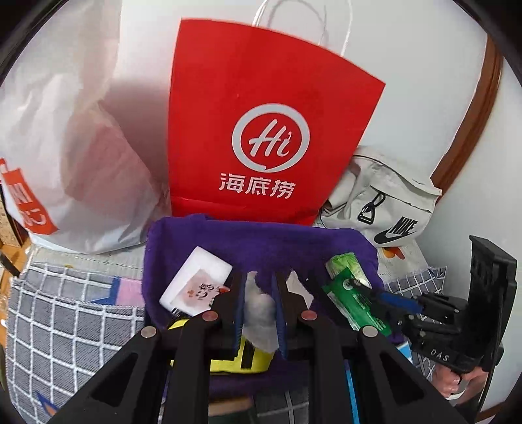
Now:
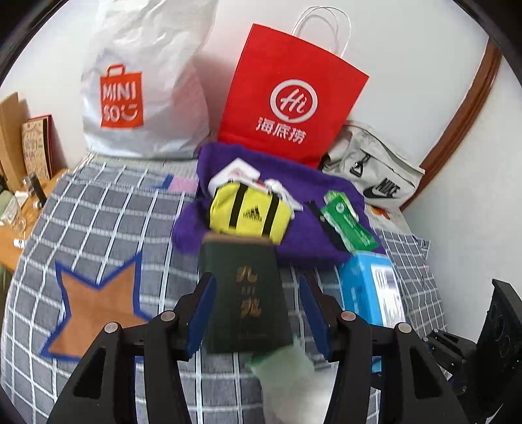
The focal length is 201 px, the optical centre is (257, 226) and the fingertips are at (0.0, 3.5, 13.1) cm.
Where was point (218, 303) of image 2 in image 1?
out of view
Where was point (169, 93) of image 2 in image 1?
[60, 189]
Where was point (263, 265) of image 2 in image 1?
out of view
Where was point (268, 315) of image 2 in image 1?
out of view
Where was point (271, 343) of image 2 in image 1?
out of view
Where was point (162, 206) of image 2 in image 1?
[114, 331]
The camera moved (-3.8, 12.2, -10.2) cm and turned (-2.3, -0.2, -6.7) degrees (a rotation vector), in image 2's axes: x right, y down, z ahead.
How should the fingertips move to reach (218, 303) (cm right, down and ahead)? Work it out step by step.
Match in image 1: out of view, so can't triangulate
Estimated depth ≈ 16.0 cm
Right of the camera ≈ -3.3 cm
Down from the camera ≈ 6.6 cm
From the fingertips = (right, down, depth) - fingertips = (-3.3, 6.6, 16.0) - (0.0, 3.5, 13.1) = (-3.3, 3.1, 2.9) cm
Between the fingers? no
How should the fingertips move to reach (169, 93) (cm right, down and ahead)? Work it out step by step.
Match in image 1: (60, 189)
Lens distortion: too large to triangulate
Estimated depth ≈ 20.3 cm
Right of the camera ≈ -11.7 cm
Down from the camera ≈ -17.7 cm
From the fingertips = (right, down, depth) - fingertips = (-11.7, -17.7, 20.3) - (0.0, 3.5, 13.1) = (-11.7, -21.2, 7.2) cm
Between the fingers? no
